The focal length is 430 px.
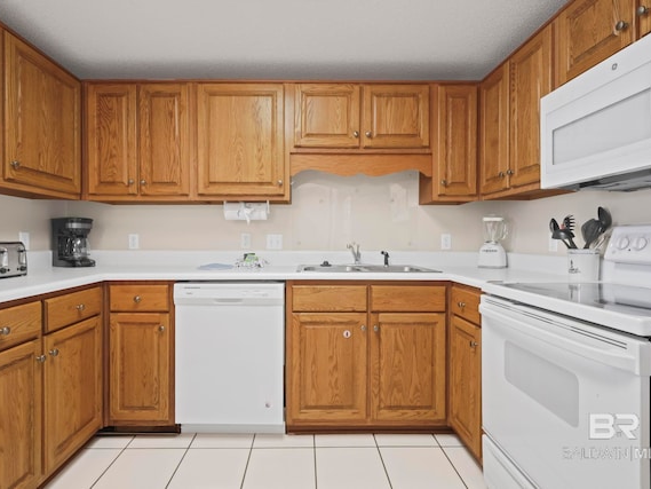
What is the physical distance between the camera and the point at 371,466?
206 centimetres

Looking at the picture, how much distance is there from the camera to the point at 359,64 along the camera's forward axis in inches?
102

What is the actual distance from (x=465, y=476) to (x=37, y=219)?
9.32 ft

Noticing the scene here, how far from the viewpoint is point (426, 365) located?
92.6 inches

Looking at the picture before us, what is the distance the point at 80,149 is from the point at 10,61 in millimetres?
664

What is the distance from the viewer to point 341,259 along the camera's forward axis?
2.98 m

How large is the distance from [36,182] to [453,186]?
2322 mm

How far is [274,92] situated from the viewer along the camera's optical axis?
2635mm

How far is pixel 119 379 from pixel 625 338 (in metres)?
2.35

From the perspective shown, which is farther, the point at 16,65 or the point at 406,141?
the point at 406,141

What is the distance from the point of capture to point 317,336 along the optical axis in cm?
236

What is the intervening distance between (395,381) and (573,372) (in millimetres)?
1261

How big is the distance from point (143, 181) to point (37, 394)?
4.32 ft

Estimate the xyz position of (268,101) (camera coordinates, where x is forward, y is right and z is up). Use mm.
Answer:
(2638, -349, 877)

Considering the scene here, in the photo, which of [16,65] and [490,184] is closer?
[16,65]

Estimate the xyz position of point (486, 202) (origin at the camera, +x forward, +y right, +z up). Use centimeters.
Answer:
(298, 113, 30)

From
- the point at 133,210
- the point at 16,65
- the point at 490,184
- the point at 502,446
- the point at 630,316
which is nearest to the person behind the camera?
the point at 630,316

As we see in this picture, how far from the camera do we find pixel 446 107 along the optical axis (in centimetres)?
263

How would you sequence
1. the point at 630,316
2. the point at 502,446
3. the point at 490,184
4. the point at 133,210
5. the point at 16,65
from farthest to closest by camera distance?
the point at 133,210
the point at 490,184
the point at 16,65
the point at 502,446
the point at 630,316

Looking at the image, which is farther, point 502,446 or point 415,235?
point 415,235

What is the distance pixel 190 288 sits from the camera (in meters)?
2.36

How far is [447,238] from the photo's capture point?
2998mm

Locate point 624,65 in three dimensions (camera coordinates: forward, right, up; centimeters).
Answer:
(133, 95, 57)
